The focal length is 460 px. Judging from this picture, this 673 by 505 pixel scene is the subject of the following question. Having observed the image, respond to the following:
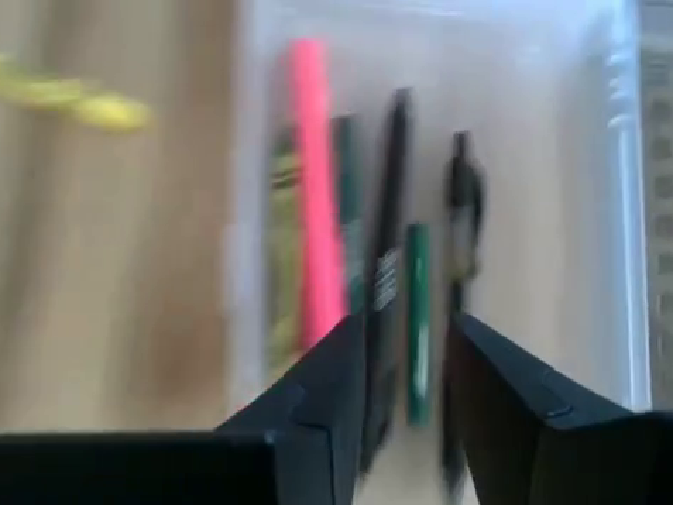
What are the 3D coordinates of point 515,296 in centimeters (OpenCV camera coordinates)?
(7.0, 1.7, 17.5)

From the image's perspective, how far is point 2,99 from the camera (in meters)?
0.160

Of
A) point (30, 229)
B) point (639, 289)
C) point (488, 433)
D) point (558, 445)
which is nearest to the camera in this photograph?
point (558, 445)

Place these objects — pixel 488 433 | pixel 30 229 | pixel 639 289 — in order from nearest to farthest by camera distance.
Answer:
pixel 488 433
pixel 30 229
pixel 639 289

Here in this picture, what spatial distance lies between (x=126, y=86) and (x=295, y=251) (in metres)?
0.085

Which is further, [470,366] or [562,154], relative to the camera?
[562,154]

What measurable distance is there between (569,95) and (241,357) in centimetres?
15.8

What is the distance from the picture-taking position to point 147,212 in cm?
16.4

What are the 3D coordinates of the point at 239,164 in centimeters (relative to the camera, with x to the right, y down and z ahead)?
(-3.5, -3.2, 16.9)

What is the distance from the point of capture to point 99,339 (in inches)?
6.26

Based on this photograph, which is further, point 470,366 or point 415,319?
point 415,319

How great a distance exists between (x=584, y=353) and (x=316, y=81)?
140 mm

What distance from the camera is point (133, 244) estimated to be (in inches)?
6.40

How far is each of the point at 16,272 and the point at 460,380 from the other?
14.9 cm

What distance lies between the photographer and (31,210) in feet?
0.521

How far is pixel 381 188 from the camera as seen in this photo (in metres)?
0.167

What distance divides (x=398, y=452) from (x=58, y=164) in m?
0.155

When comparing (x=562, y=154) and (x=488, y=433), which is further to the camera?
(x=562, y=154)

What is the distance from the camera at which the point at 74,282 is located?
15.9 cm

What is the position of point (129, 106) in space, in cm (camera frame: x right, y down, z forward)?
(-7.3, -5.2, 16.5)

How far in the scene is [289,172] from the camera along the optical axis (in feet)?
0.527

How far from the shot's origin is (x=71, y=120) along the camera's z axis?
16.2 cm
